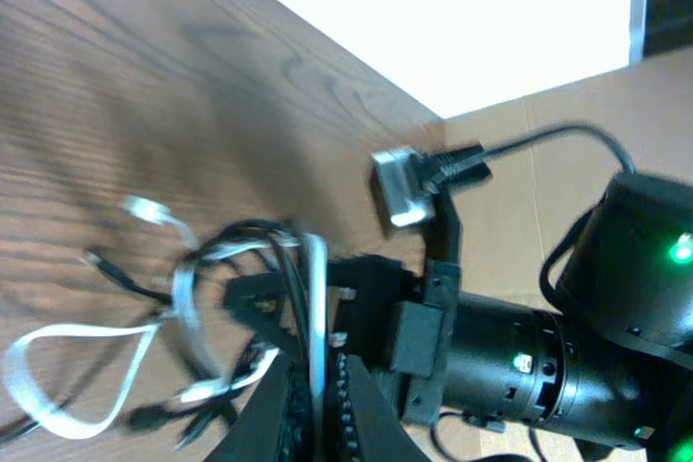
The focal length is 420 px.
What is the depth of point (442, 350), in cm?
16.3
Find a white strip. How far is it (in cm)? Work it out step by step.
Location: (44, 411)
Opposite edges: (3, 381), (132, 381)
Apparent size = 132 - 3 = 129 px
True size ≈ 7.9 cm
Depth = focal length * true size / apparent size = 420 * 7.9 / 129 = 25.7 cm
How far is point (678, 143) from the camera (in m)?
0.720
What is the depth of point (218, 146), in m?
0.402
